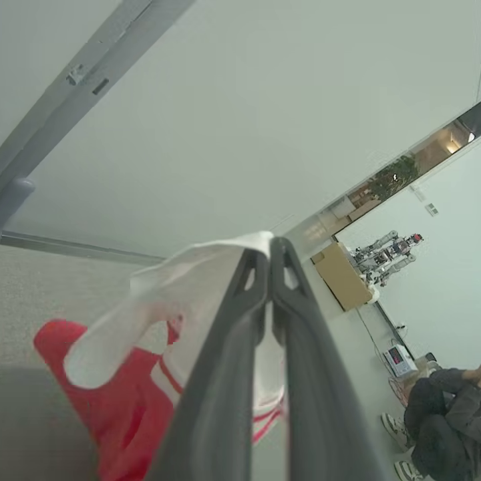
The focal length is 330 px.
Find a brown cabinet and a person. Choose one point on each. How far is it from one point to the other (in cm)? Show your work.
Brown cabinet: at (342, 276), depth ≈ 300.1 cm
Person: at (459, 414), depth ≈ 162.5 cm
Difference in the image plane ≈ 57.7 cm
Depth difference = 300.1 - 162.5 = 137.6 cm
Total distance = √(difference in the image plane² + depth difference²) = √(57.7² + 137.6²) = 149.2 cm
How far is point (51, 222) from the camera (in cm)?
72.9
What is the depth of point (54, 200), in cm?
68.0
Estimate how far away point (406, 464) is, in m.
1.849
